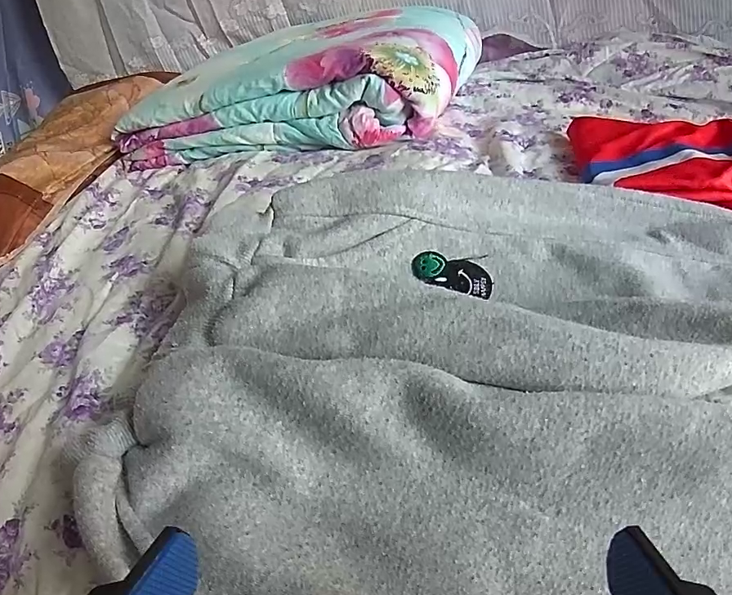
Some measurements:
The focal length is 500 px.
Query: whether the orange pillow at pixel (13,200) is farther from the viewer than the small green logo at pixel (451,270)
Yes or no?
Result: Yes.
